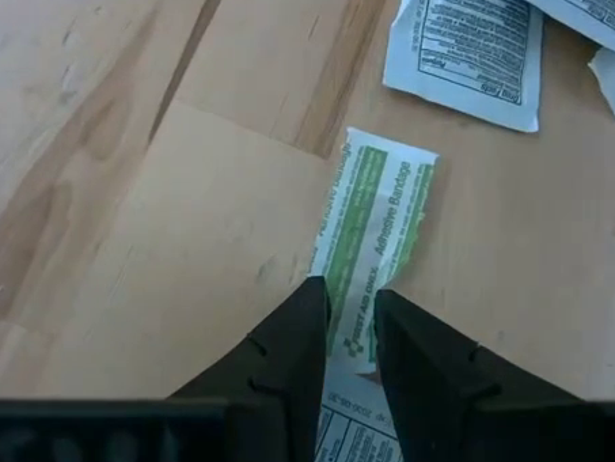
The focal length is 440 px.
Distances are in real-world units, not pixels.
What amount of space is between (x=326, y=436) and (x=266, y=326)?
4.6 cm

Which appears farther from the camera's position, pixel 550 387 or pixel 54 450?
pixel 550 387

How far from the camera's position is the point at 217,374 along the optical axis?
0.213 ft

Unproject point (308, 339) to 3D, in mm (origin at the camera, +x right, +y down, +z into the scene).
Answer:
(0, 20, 83)

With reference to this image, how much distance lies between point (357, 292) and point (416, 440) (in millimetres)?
44

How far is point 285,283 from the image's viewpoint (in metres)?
0.12

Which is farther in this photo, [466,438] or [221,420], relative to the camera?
[466,438]

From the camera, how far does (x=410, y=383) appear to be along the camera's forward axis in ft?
0.26

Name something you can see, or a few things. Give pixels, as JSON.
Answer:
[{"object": "green-and-white bandage packet", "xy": [378, 227]}]

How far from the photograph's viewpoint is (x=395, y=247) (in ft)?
0.39

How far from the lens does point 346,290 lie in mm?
116

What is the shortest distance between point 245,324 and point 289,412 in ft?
0.15

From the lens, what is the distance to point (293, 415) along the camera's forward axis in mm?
72

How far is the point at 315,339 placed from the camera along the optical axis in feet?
0.30

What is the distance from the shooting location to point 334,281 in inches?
4.58

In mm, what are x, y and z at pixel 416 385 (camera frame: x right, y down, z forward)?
(19, 27, 77)
